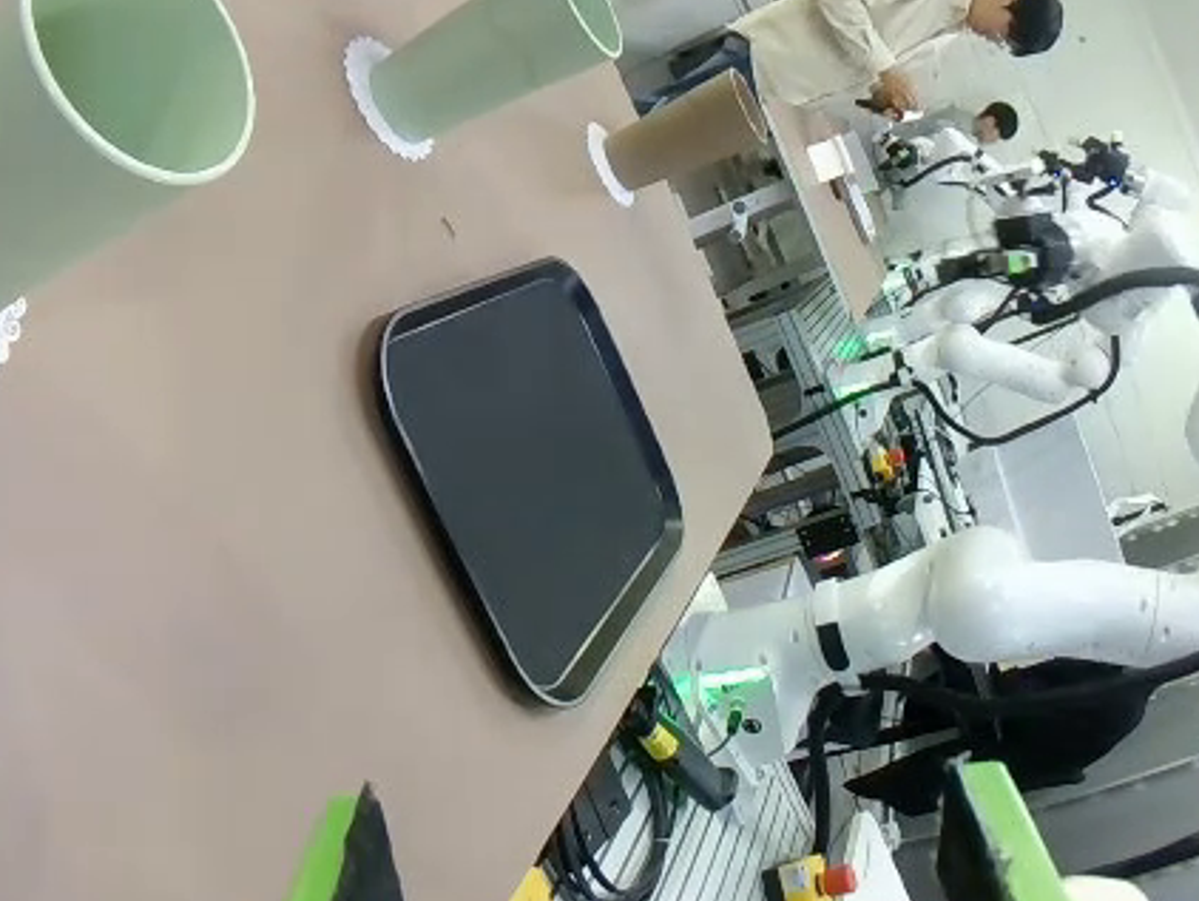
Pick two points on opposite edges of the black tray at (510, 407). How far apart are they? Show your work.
Real span ~ 25.8 cm
Edge pixels: (456, 293), (619, 634)
Span in the image = sqrt((619 - 456)**2 + (634 - 293)**2) = 378 px
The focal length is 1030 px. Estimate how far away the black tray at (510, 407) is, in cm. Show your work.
Depth = focal length * real span / span in the image = 1030 * 25.8 / 378 = 70.3 cm
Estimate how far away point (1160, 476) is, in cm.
521.0
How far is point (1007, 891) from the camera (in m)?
0.107
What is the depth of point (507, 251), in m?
0.752
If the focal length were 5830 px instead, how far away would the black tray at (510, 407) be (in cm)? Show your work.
Depth = focal length * real span / span in the image = 5830 * 25.8 / 378 = 397.9 cm
